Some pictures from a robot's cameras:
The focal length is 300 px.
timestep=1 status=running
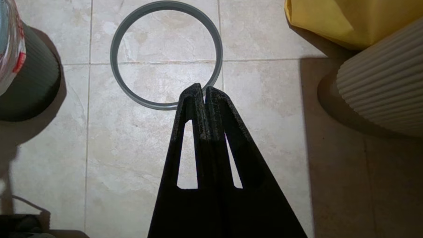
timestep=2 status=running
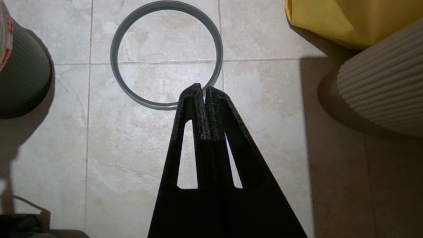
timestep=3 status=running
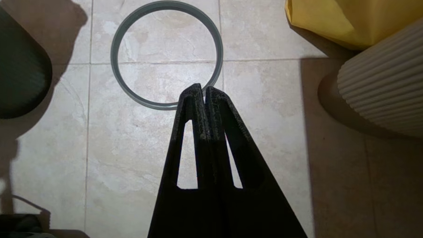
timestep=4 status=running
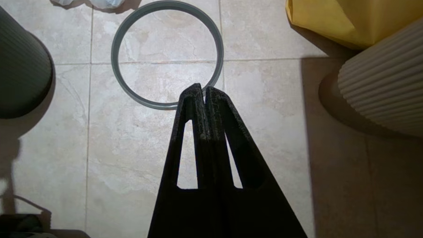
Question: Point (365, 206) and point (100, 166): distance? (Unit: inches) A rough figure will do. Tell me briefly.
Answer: Somewhere around 23 inches.

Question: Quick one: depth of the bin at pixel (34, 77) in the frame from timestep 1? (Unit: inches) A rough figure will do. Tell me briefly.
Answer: Around 21 inches.

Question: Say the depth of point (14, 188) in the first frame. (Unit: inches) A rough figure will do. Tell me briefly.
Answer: Approximately 24 inches.

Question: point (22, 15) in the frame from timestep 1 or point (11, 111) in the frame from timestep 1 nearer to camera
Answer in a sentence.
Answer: Point (11, 111) in the frame from timestep 1 is closest.

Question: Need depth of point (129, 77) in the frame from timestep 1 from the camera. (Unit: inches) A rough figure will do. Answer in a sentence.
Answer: That's 26 inches.

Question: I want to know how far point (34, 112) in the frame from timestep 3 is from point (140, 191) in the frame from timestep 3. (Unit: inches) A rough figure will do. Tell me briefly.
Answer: ~12 inches

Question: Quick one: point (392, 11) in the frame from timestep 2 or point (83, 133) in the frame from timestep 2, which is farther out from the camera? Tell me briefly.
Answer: Probably point (83, 133) in the frame from timestep 2.

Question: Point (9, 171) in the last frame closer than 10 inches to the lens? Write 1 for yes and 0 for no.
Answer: 0

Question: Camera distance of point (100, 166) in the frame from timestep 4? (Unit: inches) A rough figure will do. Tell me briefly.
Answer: 25 inches, roughly.

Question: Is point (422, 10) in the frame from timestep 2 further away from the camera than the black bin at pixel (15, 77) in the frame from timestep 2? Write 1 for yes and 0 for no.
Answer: 0

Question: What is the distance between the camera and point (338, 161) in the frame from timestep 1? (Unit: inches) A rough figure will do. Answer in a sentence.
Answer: That's 27 inches.

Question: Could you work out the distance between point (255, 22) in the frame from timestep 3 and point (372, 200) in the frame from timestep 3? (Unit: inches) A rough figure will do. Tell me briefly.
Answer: Around 18 inches, point to point.

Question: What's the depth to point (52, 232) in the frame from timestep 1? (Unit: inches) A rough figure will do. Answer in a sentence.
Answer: I'd say 24 inches.

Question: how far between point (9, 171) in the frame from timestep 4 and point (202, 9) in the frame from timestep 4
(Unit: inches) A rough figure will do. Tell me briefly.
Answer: Just about 23 inches.

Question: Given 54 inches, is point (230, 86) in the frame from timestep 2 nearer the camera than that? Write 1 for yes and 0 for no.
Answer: 1

